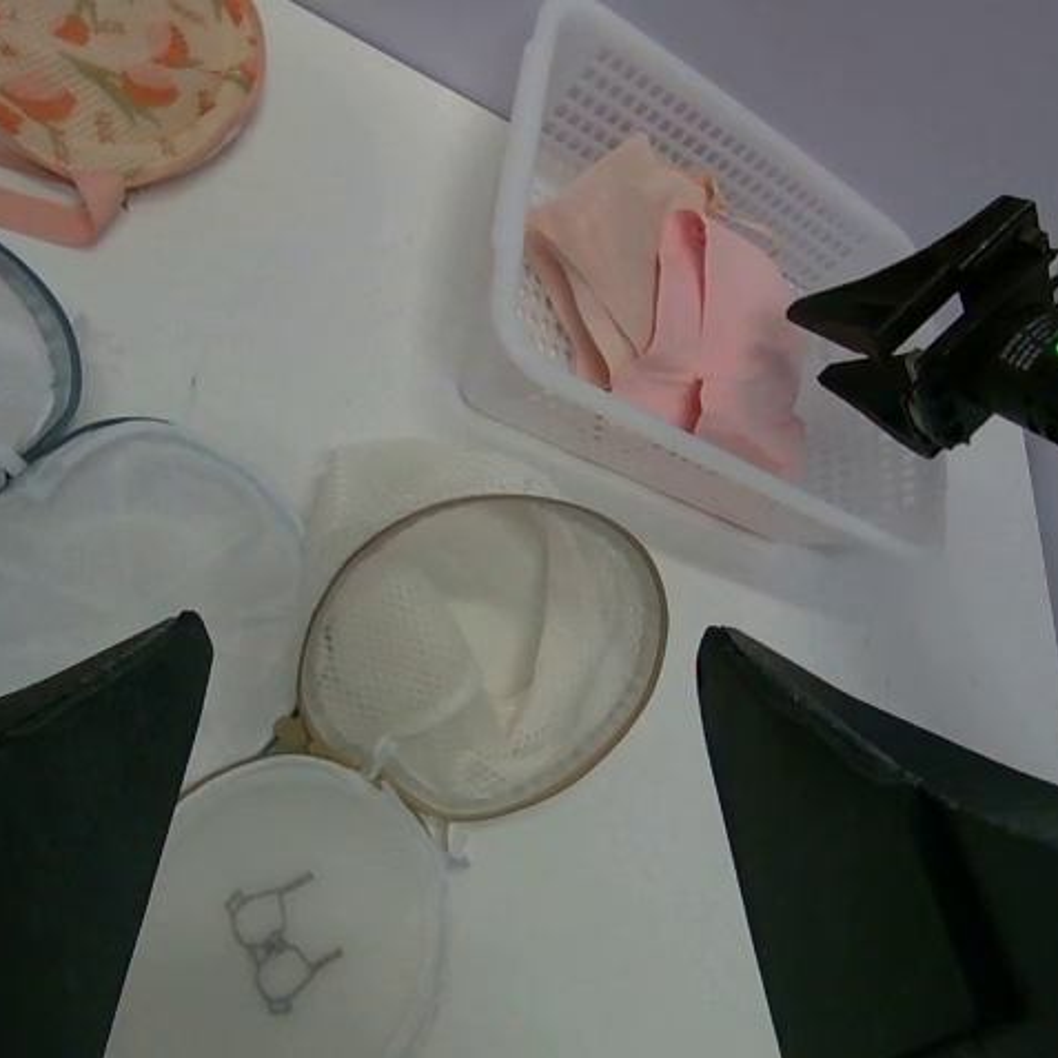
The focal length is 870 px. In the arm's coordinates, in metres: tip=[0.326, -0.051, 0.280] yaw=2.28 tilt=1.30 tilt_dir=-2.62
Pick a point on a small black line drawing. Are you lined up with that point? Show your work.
Small black line drawing: pixel (271, 950)
Spot straight below the gripper: (129, 767)
Offset right in the picture ≈ 0.070 m
Offset up in the picture ≈ -0.072 m
Picture right, in the arm's axes = (cos(yaw), sin(yaw)) = (cos(2.28), sin(2.28)) = (-0.651, 0.759)
Picture up, in the arm's axes = (-sin(yaw), cos(yaw)) = (-0.759, -0.651)
Move = offset right × picture right + offset up × picture up = 0.070 × (-0.651, 0.759) + (-0.072) × (-0.759, -0.651) = (0.009, 0.100) m
Goal = tip + move = (0.326, -0.051) + (0.009, 0.100) = (0.335, 0.049) m
Length of the move = √(0.009² + 0.100²) = 0.100 m
Lined up (within 0.02 m)? 0.100 ≥ 0.02, so no
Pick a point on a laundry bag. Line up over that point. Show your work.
Laundry bag: pixel (333, 855)
Spot straight below the gripper: (129, 767)
Offset right in the picture ≈ 0.095 m
Offset up in the picture ≈ -0.032 m
Picture right, in the arm's axes = (cos(yaw), sin(yaw)) = (cos(2.28), sin(2.28)) = (-0.651, 0.759)
Picture up, in the arm's axes = (-sin(yaw), cos(yaw)) = (-0.759, -0.651)
Move = offset right × picture right + offset up × picture up = 0.095 × (-0.651, 0.759) + (-0.032) × (-0.759, -0.651) = (-0.038, 0.093) m
Goal = tip + move = (0.326, -0.051) + (-0.038, 0.093) = (0.288, 0.042) m
Length of the move = √((-0.038)² + 0.093²) = 0.100 m
Lined up before the move (within 0.02 m)? 0.100 ≥ 0.02, so no
